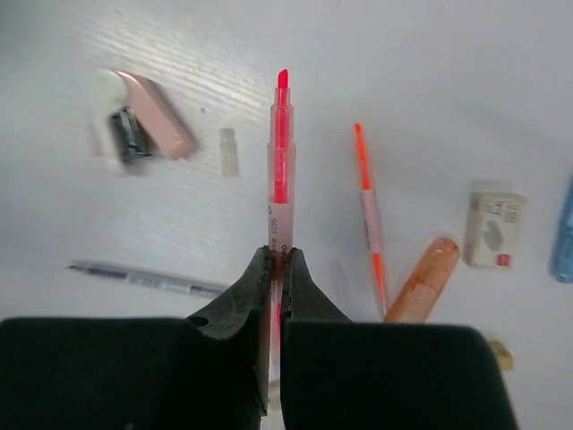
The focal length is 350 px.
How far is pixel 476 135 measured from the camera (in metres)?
0.244

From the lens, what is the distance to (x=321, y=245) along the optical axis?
26.3 centimetres

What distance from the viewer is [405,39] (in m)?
0.228

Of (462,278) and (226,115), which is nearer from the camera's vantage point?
(226,115)

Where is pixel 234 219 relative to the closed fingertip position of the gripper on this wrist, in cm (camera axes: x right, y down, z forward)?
(-3.8, -1.4, 10.7)

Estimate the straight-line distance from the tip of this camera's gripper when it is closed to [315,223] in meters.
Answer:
0.112

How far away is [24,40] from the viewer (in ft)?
0.732

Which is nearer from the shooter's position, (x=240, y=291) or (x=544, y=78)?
(x=240, y=291)

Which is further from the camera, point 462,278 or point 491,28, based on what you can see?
point 462,278

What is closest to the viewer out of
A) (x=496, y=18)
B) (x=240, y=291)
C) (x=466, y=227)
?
(x=240, y=291)

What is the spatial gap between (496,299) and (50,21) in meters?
0.373

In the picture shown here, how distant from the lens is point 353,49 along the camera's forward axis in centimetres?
22.9

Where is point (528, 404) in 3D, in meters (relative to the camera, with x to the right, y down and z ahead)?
(0.206, 0.168, 0.305)

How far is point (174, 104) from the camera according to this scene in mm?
234

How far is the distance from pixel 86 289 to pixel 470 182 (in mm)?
300

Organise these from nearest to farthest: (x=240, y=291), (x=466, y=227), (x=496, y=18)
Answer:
(x=240, y=291) < (x=496, y=18) < (x=466, y=227)

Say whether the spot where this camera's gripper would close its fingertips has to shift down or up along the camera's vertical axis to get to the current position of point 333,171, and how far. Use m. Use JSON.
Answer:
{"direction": "up", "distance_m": 0.048}

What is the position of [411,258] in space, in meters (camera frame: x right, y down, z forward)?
(0.089, 0.035, 0.267)

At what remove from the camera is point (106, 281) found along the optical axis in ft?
0.877

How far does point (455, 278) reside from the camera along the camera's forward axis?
27.2 centimetres

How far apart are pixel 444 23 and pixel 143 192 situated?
23.3cm

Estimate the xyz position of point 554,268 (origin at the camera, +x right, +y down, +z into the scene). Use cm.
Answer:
(20.1, 4.3, 26.8)

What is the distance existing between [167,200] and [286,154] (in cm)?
15.5

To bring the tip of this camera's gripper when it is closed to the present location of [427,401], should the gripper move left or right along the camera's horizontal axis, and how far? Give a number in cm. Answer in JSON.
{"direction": "right", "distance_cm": 1.7}

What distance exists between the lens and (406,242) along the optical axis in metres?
0.264

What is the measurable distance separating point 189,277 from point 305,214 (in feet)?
0.332

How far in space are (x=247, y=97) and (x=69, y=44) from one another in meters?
0.119
